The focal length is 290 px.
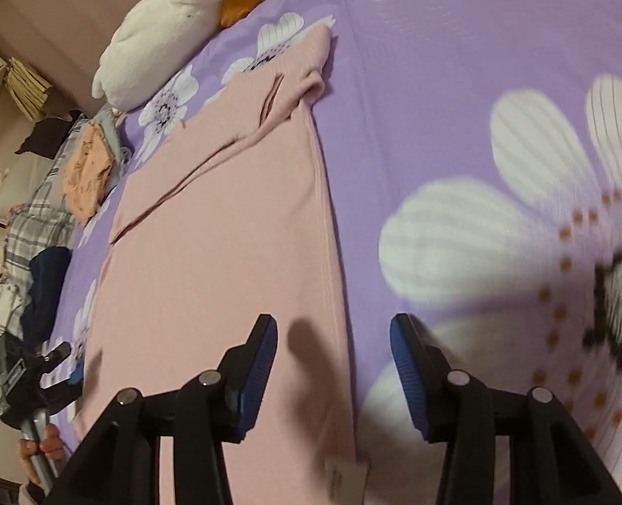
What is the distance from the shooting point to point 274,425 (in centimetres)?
12.2

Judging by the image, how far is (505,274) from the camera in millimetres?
97

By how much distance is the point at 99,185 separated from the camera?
58.5cm

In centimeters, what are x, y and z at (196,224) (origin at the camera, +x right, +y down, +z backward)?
(-9.8, -2.3, -23.7)

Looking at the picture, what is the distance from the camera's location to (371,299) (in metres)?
0.126

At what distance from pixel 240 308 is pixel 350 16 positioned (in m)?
0.369

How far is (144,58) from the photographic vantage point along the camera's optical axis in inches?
16.76

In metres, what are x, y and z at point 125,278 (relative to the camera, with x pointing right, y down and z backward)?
(-0.215, 0.031, -0.290)

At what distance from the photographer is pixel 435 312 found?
0.107 meters

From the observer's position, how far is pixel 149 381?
7.47 inches

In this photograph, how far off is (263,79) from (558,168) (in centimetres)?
32.1

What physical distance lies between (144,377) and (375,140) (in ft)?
0.812

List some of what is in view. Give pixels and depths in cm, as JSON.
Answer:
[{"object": "white tag", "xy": [346, 481], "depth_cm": 9.5}]

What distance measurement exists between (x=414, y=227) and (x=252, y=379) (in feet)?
0.309

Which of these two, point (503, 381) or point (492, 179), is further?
point (492, 179)

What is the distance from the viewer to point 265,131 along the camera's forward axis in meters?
0.233

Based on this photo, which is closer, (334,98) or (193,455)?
(193,455)

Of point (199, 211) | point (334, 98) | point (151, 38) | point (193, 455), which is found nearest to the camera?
point (193, 455)
